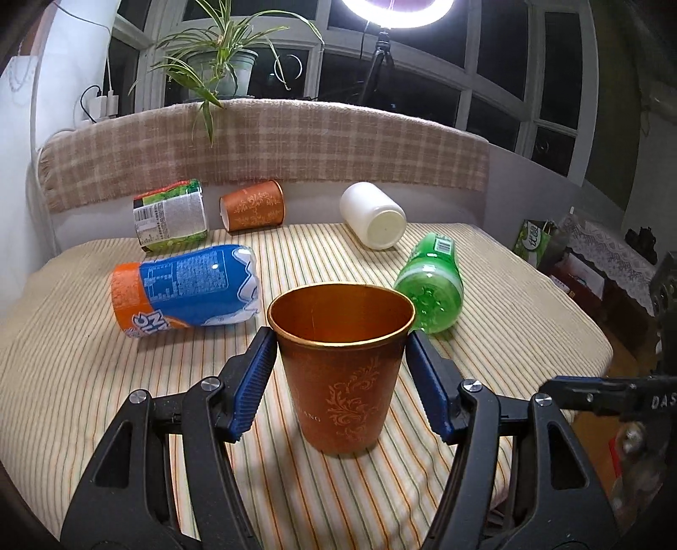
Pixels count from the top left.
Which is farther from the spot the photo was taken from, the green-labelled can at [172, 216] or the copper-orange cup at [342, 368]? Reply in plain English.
I'd go with the green-labelled can.
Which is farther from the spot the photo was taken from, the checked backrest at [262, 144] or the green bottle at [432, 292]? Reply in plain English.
I'd go with the checked backrest.
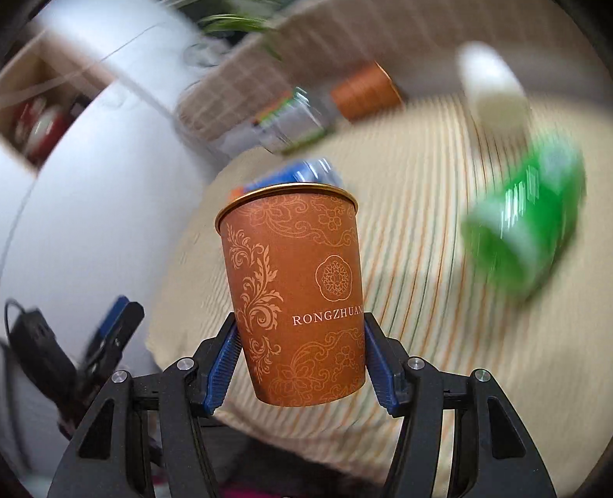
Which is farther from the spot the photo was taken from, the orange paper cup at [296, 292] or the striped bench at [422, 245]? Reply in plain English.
I'd go with the striped bench.
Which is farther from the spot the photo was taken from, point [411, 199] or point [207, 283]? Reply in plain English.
I'd go with point [207, 283].
